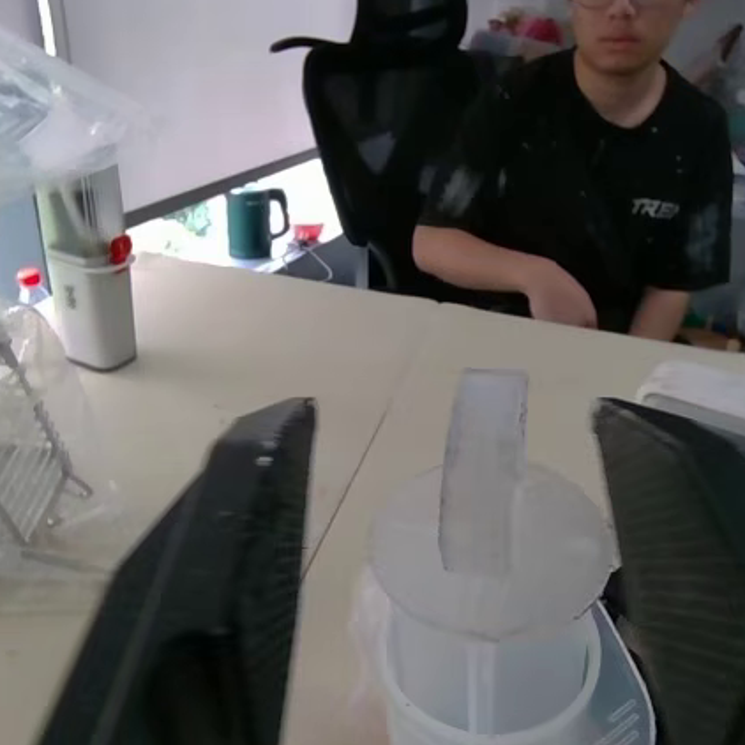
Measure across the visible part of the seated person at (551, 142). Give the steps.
Actual size ≈ 37.9 cm
Opposite edges: (452, 142), (729, 142)
Size in the image = 729 − 452 = 277 px
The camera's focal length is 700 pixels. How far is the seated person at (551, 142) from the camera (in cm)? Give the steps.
Depth = focal length × actual size ÷ size in the image = 700 × 37.9 ÷ 277 = 95.8 cm
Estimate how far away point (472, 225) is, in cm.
99.7
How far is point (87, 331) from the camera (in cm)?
58.5
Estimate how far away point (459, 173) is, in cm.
99.0
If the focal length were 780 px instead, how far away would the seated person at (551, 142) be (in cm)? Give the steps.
Depth = focal length × actual size ÷ size in the image = 780 × 37.9 ÷ 277 = 106.7 cm
